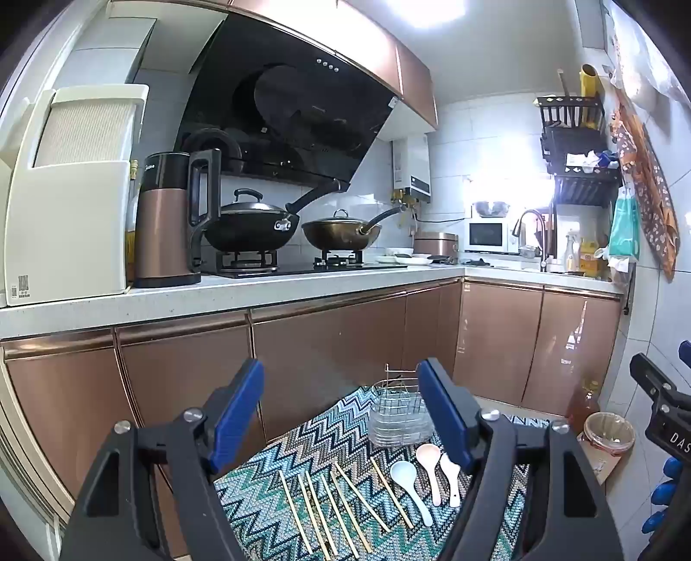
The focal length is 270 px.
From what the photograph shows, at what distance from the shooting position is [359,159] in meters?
1.204

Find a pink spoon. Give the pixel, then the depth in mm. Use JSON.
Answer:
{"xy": [430, 466], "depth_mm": 405}

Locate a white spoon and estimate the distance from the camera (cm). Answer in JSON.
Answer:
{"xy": [451, 477], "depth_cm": 36.6}

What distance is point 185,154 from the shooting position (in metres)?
0.393

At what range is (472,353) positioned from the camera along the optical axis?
1290 millimetres

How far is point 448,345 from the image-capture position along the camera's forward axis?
4.128ft

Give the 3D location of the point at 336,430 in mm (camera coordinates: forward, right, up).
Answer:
(548, -12, -321)

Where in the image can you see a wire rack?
[398, 409]

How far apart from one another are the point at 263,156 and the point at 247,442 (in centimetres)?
97.6

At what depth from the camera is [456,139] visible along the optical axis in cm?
169.1

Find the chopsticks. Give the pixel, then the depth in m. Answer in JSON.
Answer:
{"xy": [350, 507], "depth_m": 0.325}

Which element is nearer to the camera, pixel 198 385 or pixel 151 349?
pixel 151 349

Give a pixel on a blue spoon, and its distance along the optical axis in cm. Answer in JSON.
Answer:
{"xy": [407, 482], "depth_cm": 37.0}

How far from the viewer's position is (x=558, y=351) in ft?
3.105

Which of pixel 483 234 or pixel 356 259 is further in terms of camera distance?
pixel 483 234

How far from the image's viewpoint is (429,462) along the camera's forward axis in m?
0.414

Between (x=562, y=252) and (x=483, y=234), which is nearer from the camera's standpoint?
(x=562, y=252)

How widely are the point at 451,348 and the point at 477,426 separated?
53.65 inches

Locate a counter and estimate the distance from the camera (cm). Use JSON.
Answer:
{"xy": [260, 294], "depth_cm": 48.7}

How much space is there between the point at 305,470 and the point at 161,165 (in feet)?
2.069

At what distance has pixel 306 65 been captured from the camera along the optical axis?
696 mm

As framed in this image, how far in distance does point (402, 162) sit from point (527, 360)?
4.719 ft

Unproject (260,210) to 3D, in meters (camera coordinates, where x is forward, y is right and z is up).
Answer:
(0.650, -0.212, 0.210)
